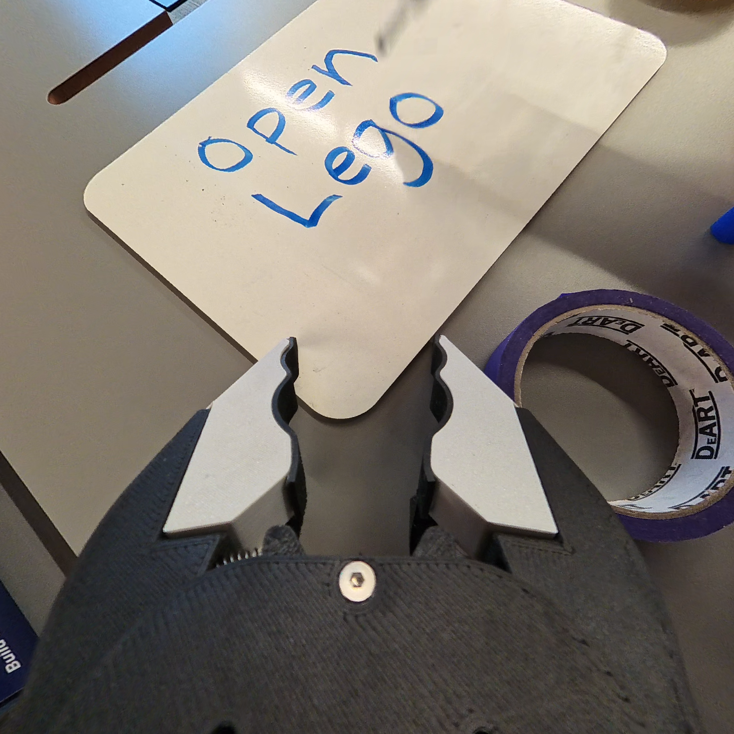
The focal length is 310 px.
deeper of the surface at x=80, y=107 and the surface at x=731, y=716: the surface at x=80, y=107
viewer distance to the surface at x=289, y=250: 17.3 centimetres
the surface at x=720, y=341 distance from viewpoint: 12.0 centimetres
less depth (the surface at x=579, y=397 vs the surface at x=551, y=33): the surface at x=579, y=397
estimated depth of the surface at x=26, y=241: 18.7 centimetres
